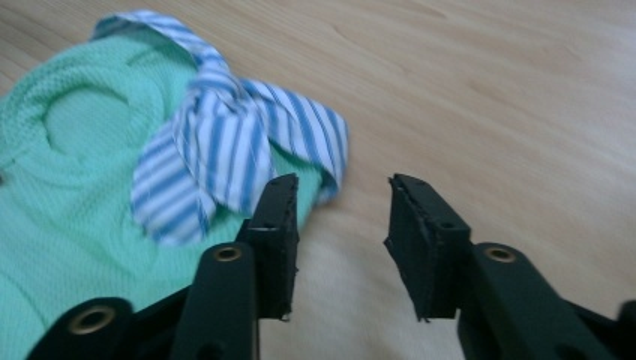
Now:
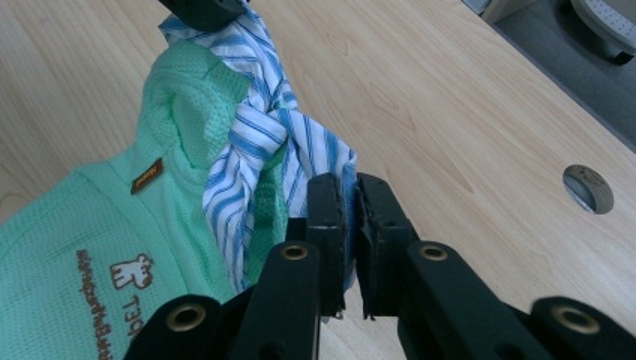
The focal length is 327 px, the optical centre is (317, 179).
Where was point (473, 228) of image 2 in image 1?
[464, 48]
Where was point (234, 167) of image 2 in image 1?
moved
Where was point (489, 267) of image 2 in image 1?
[503, 77]
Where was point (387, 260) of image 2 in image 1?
on the gripper
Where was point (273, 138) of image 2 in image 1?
moved
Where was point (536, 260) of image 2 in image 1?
[554, 53]
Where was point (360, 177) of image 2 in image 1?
on the gripper
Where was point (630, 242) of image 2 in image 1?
out of view
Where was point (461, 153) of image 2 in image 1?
out of view
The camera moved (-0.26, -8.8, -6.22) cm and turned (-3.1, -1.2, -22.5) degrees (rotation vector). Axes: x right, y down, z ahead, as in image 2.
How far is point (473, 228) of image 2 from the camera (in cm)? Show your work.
Match in image 1: (464, 48)
Lens distortion: small
With the camera's turn undone = (464, 48) rotated by (3.1, 1.2, 22.5) degrees = (519, 96)
Parallax in y = 96 - 228 = -132 px
Pixels from centre = 96 - 179 = -83 px
Depth = (focal length · move down - pixels from centre · move ahead) / parallax = (327 · (-8.8) - (-83) · (-6.22)) / (-132) = (-2877.6 - 516.26) / (-132) = -3393.86 / (-132) = 25.7 cm
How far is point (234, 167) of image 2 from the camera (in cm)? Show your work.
Match in image 1: it moved, so can't triangulate
Estimated depth ≈ 10.2 cm
